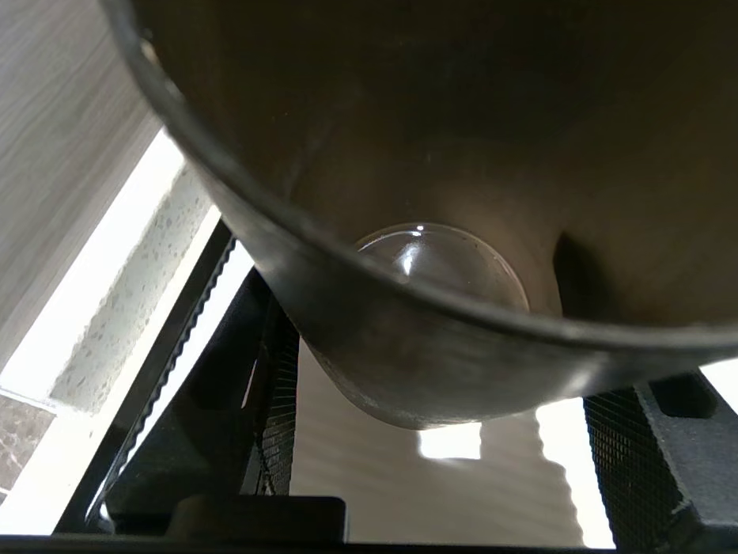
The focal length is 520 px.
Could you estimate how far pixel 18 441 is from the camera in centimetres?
46.6

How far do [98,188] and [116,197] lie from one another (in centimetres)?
1.2

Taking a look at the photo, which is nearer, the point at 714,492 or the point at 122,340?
the point at 714,492

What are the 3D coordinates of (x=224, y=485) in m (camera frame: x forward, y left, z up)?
(0.073, 0.020, -0.029)

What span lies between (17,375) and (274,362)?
0.14 meters

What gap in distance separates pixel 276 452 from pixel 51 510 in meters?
0.17

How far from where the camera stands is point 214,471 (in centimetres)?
7.4

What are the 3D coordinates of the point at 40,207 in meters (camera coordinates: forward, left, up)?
(0.176, 0.109, 0.023)

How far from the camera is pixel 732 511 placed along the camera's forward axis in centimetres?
6.8

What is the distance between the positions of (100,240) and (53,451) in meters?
0.09

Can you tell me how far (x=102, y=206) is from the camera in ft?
0.68

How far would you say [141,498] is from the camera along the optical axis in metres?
0.07

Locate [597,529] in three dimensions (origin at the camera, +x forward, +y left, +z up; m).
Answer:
(0.144, -0.065, -0.072)

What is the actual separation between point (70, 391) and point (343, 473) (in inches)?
4.49

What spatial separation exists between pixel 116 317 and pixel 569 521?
0.583 feet

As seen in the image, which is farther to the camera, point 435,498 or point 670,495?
point 435,498

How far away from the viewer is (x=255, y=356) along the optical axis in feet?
0.30

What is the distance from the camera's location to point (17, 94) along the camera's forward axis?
6.09 inches

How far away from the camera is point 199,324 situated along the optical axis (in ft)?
0.59

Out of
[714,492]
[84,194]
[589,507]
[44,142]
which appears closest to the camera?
[714,492]

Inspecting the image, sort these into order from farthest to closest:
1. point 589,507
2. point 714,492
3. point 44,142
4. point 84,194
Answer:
1. point 84,194
2. point 44,142
3. point 589,507
4. point 714,492

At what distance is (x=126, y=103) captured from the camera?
0.20m
